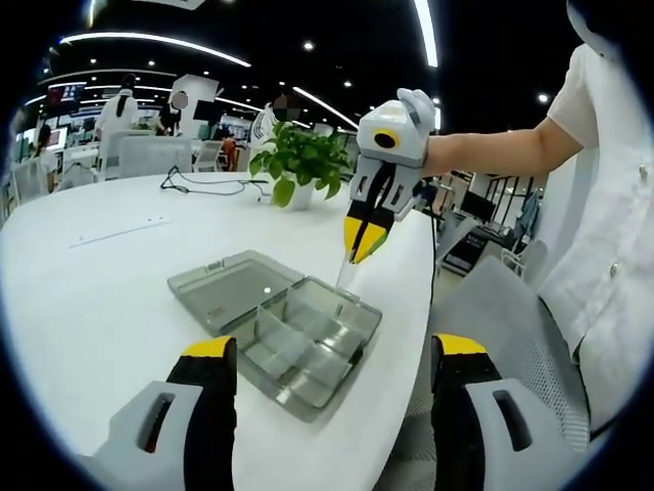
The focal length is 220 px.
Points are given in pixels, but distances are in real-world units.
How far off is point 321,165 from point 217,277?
0.506 metres

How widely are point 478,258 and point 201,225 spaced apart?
3.047 metres

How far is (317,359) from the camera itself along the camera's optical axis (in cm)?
21.3

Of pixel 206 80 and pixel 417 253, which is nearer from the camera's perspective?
pixel 417 253

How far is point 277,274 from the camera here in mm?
316

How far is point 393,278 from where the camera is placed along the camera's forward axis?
0.465 metres

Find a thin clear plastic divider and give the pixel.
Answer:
(344, 274)

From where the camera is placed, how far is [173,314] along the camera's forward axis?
0.668 feet

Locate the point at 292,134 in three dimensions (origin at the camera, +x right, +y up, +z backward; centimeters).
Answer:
(-13.3, 37.5, -66.0)

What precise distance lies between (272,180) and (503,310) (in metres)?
1.170

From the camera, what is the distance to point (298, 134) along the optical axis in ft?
2.157

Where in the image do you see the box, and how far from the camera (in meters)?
[308,404], 0.165 meters

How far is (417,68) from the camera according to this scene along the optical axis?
2459mm

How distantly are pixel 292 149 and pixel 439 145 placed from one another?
1.687 feet

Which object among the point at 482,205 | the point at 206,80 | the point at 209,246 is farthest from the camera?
the point at 206,80

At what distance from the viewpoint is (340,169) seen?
2.262 feet

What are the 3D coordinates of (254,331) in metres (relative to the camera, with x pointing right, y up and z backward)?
(-0.086, -0.098, -0.217)

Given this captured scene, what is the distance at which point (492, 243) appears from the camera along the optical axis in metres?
2.223

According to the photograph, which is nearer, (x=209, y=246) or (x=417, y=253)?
(x=209, y=246)
